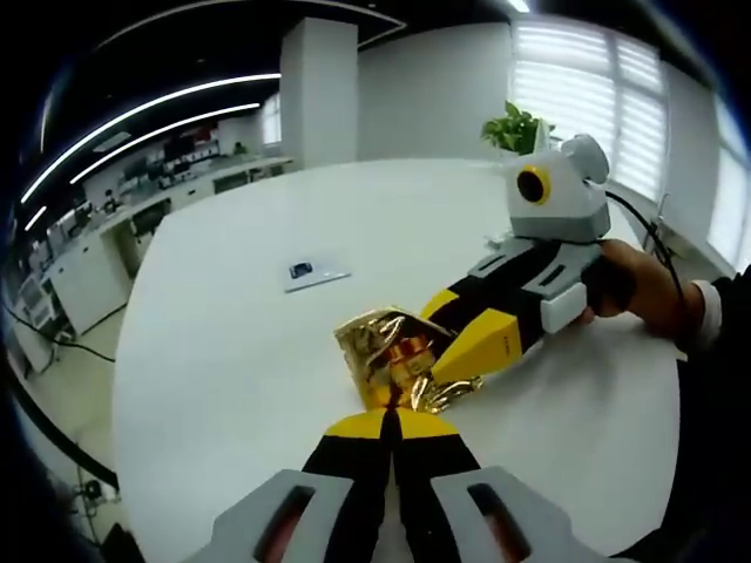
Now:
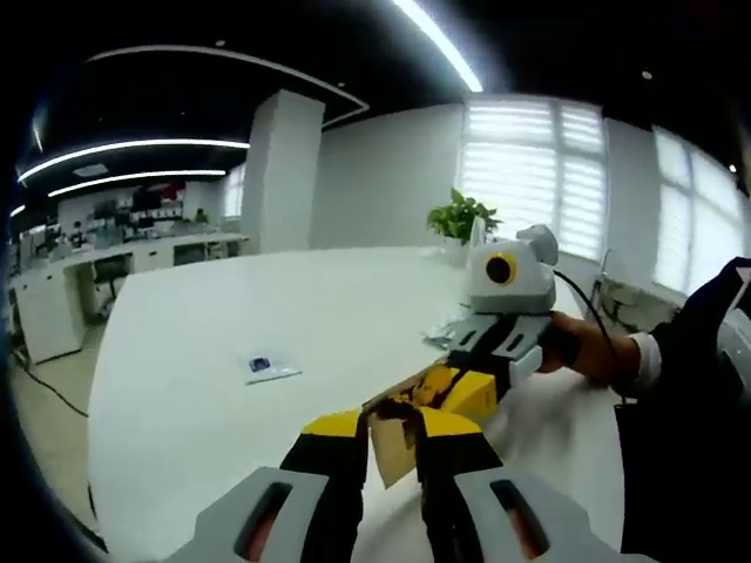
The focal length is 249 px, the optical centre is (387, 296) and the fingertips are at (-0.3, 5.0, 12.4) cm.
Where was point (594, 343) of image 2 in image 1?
[658, 281]
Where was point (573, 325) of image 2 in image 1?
[631, 259]
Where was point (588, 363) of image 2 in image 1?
[648, 306]
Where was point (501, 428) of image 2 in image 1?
[541, 375]
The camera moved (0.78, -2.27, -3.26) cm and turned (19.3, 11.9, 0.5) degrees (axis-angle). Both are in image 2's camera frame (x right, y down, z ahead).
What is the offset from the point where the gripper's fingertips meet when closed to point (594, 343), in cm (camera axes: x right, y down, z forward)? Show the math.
In image 1: (658, 281)
Lens distortion: too large to triangulate
Depth ≈ 20.8 cm
Right of the camera ≈ 23.7 cm
Down from the camera ≈ 5.3 cm
Offset = (right, down, depth) - fingertips = (23.7, 5.3, 20.8) - (-0.3, 5.0, 12.4) = (24.0, 0.3, 8.4) cm
Between the fingers? no
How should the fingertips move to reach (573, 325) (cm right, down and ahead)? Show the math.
In image 1: (631, 259)
Lens distortion: too large to triangulate
Depth ≈ 19.7 cm
Right of the camera ≈ 18.6 cm
Down from the camera ≈ 2.9 cm
Offset = (right, down, depth) - fingertips = (18.6, 2.9, 19.7) - (-0.3, 5.0, 12.4) = (18.9, -2.1, 7.3) cm
Between the fingers? no
